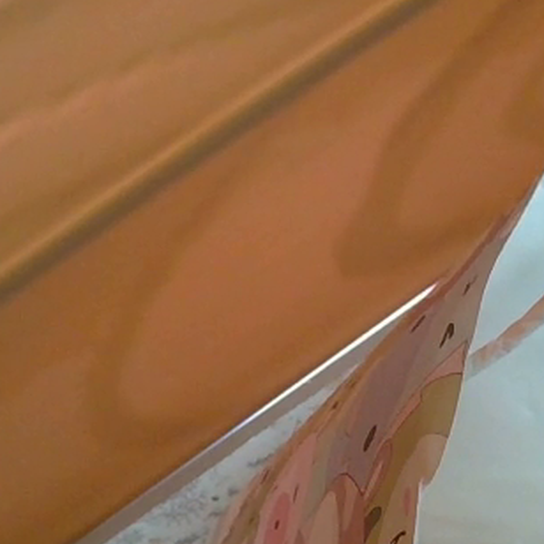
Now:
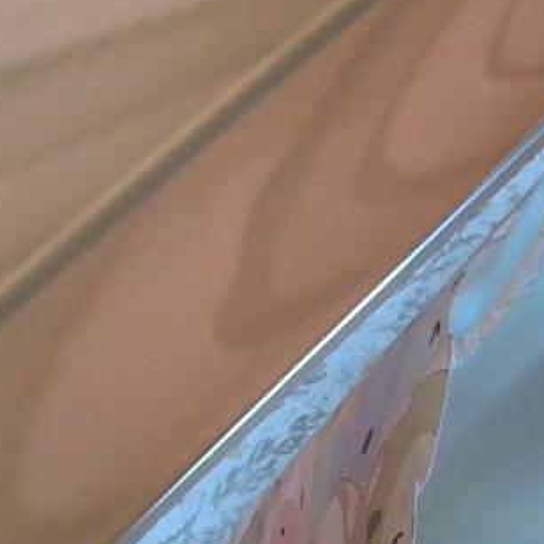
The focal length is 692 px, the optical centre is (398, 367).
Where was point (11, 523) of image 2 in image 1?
[108, 416]
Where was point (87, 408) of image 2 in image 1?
[196, 315]
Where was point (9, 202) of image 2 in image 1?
[150, 88]
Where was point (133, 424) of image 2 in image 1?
[237, 338]
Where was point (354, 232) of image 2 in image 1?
[494, 170]
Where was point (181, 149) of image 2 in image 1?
[332, 54]
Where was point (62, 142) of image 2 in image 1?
[212, 30]
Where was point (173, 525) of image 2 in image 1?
[264, 448]
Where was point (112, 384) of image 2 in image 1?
[223, 294]
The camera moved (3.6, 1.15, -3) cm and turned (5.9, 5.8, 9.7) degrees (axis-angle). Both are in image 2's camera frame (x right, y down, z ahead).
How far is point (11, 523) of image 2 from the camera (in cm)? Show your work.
In image 1: (108, 416)
Lens distortion: small
With the camera's turn undone = (108, 416) rotated by (-5.9, -5.8, -9.7) degrees = (36, 550)
Shift in y = 550 - 523 = 27 px
Pixels from centre = 550 - 367 = 183 px
Depth = (focal length · move down - pixels from centre · move ahead) / shift = (692 · 1.15 - 183 · (-3)) / 27 = (795.8 - (-549)) / 27 = 1344.8 / 27 = 49.8 cm
